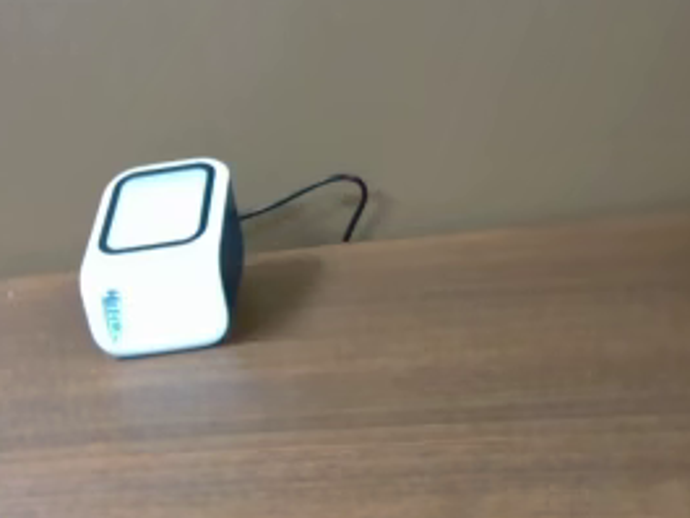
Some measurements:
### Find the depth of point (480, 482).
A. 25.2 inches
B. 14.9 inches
B

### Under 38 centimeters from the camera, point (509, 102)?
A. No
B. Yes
A

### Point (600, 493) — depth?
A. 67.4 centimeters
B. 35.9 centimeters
B

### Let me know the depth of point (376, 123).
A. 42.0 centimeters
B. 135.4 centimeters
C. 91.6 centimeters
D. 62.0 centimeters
D

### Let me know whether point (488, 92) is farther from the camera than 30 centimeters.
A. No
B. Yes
B

